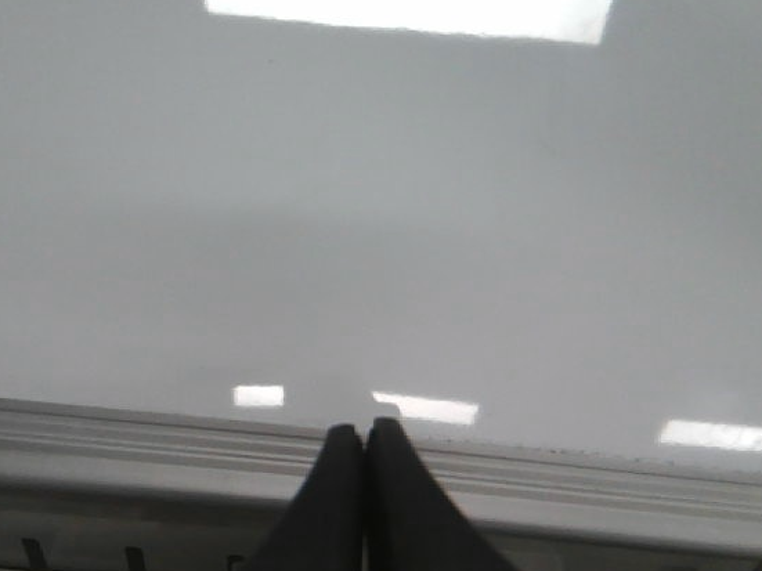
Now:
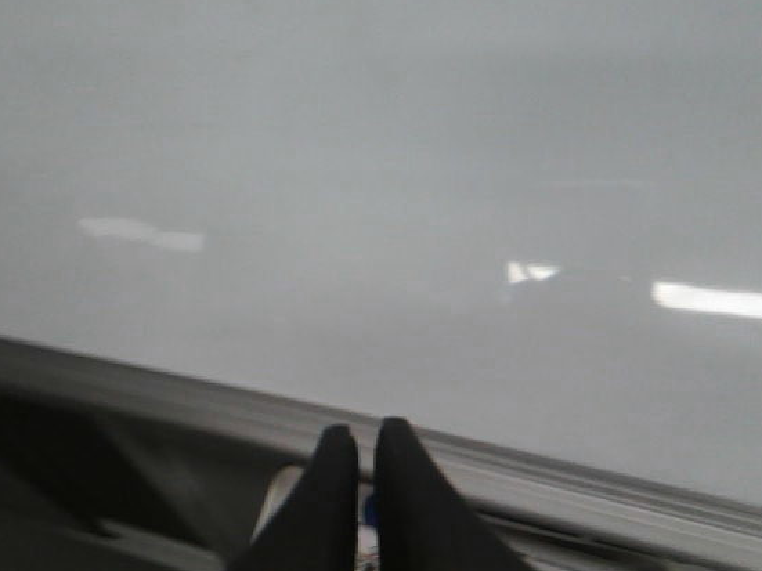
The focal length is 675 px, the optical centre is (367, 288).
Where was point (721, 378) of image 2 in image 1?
[343, 304]
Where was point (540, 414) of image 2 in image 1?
[150, 365]
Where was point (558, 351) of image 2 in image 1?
[170, 286]
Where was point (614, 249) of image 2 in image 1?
[229, 165]
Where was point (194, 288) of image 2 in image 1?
out of view
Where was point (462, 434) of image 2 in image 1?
[50, 401]
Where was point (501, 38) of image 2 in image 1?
out of view
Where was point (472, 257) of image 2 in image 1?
[65, 175]
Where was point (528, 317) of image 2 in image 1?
[135, 246]
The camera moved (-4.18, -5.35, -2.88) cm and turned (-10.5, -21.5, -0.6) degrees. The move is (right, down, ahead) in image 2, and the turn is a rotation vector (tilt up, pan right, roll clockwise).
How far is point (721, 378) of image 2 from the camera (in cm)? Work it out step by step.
Match in image 1: (343, 304)
Lens distortion: small
Corrected for the turn = (343, 304) rotated by (10.5, 21.5, 0.6) degrees = (608, 176)
Parallax in y = 176 - 378 = -202 px
Pixels from centre = 176 - 288 = -112 px
Depth = (focal length · move down - pixels from centre · move ahead) / parallax = (675 · (-5.35) - (-112) · (-2.88)) / (-202) = (-3611.25 - 322.56) / (-202) = -3933.81 / (-202) = 19.5 cm
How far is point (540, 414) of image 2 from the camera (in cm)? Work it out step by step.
Match in image 1: (150, 365)
Lens distortion: small
Corrected for the turn = (150, 365) rotated by (10.5, 21.5, 0.6) degrees = (411, 238)
Parallax in y = 238 - 414 = -176 px
Pixels from centre = 238 - 288 = -50 px
Depth = (focal length · move down - pixels from centre · move ahead) / parallax = (675 · (-5.35) - (-50) · (-2.88)) / (-176) = (-3611.25 - 144) / (-176) = -3755.25 / (-176) = 21.3 cm
